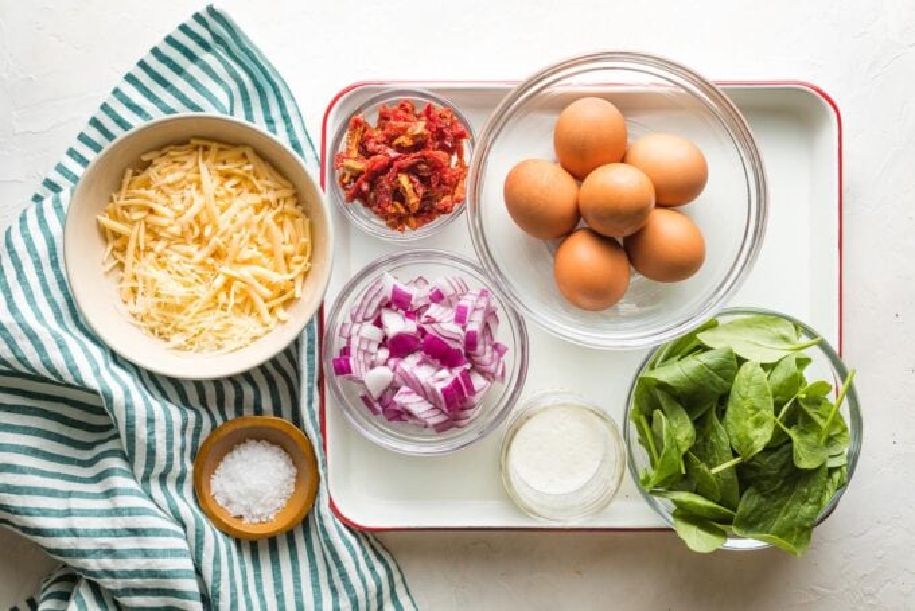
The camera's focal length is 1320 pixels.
**Question:** Can you estimate how wide the white ceramic bowl @ (x=104, y=284) actually is? Answer in a sentence.
**Answer:** The white ceramic bowl @ (x=104, y=284) is approximately 162 mm in width.

**Question:** Does a 180 mm opening suffice to grasp the white baking tray across its width? True or false?
**Answer:** false

**Question:** how wide the pile of shredded cheese is? Answer in a sentence.
**Answer:** The real width of the pile of shredded cheese is roughly 130 mm.

